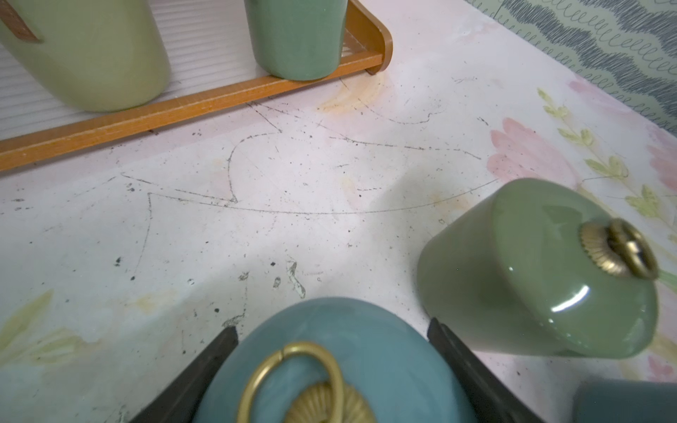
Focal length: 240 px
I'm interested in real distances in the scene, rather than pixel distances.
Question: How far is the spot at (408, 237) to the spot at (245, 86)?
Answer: 6.7 in

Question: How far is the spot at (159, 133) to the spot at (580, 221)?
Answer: 10.2 in

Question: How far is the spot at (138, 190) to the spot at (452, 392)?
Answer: 7.8 in

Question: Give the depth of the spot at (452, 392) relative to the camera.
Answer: 2.5 in

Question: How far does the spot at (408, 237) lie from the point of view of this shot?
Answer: 7.2 in

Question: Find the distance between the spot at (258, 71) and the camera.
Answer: 9.1 in

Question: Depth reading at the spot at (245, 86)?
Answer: 7.4 in

